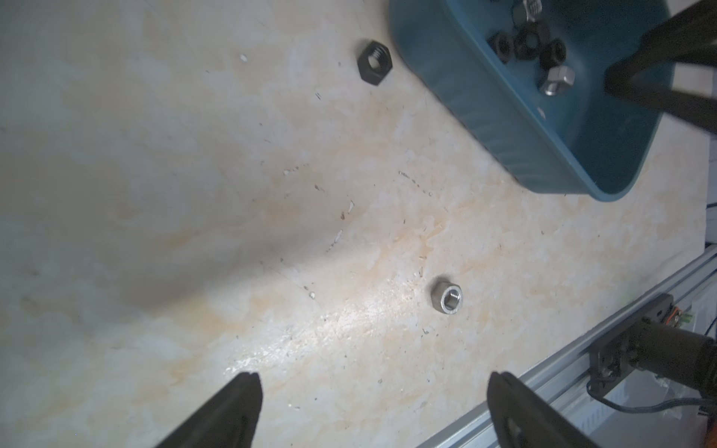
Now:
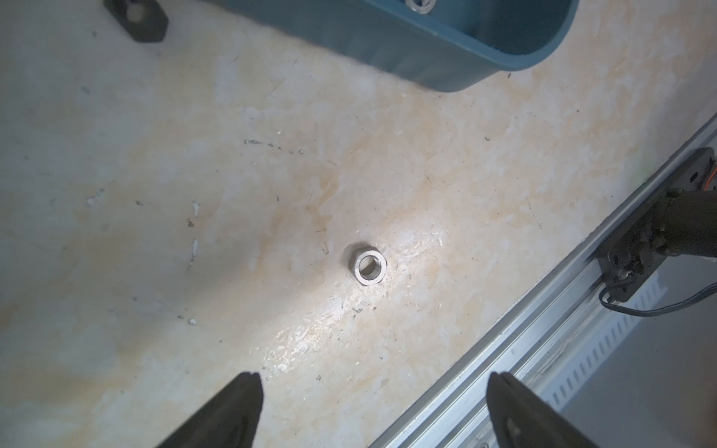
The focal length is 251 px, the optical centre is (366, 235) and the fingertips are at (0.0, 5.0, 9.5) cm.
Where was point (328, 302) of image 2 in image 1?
[408, 317]
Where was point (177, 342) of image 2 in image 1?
[294, 308]
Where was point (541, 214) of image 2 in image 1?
[561, 303]
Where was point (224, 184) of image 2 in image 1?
[375, 196]
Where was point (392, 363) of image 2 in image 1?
[434, 388]
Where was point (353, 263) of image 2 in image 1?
[440, 292]
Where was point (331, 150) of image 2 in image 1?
[448, 200]
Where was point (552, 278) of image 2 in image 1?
[557, 357]
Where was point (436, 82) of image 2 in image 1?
[530, 182]
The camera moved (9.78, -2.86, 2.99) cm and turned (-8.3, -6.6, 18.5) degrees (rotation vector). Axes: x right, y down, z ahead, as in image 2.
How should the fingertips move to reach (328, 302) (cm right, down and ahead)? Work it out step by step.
Same point in image 1: (408, 317)
Lens distortion: small
Corrected for the turn = (408, 317) rotated by (8.3, 6.6, -18.5) degrees = (455, 259)
Parallax in x = 455 − 328 = 127 px
Pixels from centre = 455 − 366 = 89 px
Depth = (focal length × move right − pixels from centre × move ahead) ÷ parallax = (251 × 9.78 − 89 × 2.99) ÷ 127 = (2454.78 − 266.11) ÷ 127 = 2188.67 ÷ 127 = 17.2 cm
Right of the camera ≈ -2.6 cm
Down from the camera ≈ 4.3 cm
From the fingertips = (right, down, depth) − fingertips = (-2.6, 4.3, 17.2) − (0.0, 5.0, 9.5) = (-2.6, -0.7, 7.7) cm
Would the fingertips close on that exact spot? no
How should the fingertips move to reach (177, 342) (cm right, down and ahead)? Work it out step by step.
Same point in image 1: (294, 308)
Lens distortion: small
Corrected for the turn = (294, 308) rotated by (8.3, 6.6, -18.5) degrees = (345, 283)
Parallax in x = 345 − 177 = 168 px
Pixels from centre = 345 − 366 = -21 px
Depth = (focal length × move right − pixels from centre × move ahead) ÷ parallax = (251 × 9.78 − (-21) × 2.99) ÷ 168 = (2454.78 − (-62.79)) ÷ 168 = 2517.57 ÷ 168 = 15.0 cm
Right of the camera ≈ -11.4 cm
Down from the camera ≈ 6.0 cm
From the fingertips = (right, down, depth) − fingertips = (-11.4, 6.0, 15.0) − (0.0, 5.0, 9.5) = (-11.4, 1.0, 5.5) cm
Would the fingertips close on that exact spot? no
